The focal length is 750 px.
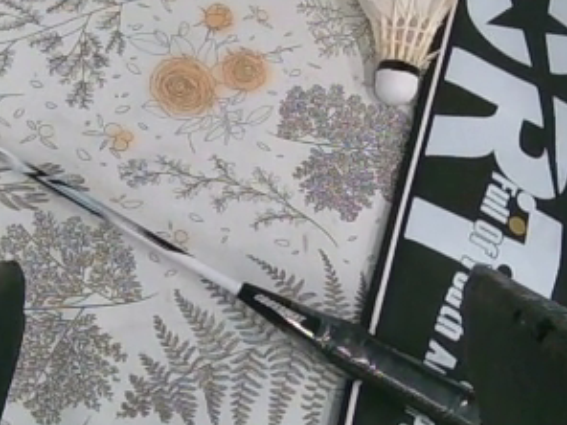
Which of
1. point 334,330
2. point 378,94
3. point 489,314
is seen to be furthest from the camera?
point 378,94

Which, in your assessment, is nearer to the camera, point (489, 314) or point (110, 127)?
point (489, 314)

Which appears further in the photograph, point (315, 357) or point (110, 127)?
point (110, 127)

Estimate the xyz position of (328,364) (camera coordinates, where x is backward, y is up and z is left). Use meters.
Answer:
(-0.390, -0.078, -0.023)

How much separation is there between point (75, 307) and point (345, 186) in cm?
17.4

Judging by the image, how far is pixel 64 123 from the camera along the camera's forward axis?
40.9 centimetres

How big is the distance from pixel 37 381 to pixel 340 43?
0.278 m

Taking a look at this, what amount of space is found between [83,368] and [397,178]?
0.215 m

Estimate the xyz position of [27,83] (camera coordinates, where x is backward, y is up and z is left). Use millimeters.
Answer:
(-410, 73, 144)

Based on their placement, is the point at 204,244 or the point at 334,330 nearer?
the point at 334,330

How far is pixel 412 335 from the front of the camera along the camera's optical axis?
0.423 m

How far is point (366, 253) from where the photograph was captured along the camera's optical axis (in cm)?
44.4

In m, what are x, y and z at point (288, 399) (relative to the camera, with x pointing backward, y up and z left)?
(-0.402, -0.099, -0.002)

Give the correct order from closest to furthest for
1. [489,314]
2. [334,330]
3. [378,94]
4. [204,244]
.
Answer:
[489,314] → [334,330] → [204,244] → [378,94]

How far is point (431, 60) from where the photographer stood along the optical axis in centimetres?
49.1

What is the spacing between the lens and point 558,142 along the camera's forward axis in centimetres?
50.0

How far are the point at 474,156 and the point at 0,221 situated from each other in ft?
0.932

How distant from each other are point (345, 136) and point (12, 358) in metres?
0.343

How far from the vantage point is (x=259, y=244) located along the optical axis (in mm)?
424

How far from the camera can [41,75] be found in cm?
41.4

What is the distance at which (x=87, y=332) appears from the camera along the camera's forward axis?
379 mm

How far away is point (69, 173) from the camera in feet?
1.319

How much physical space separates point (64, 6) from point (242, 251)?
0.179 metres
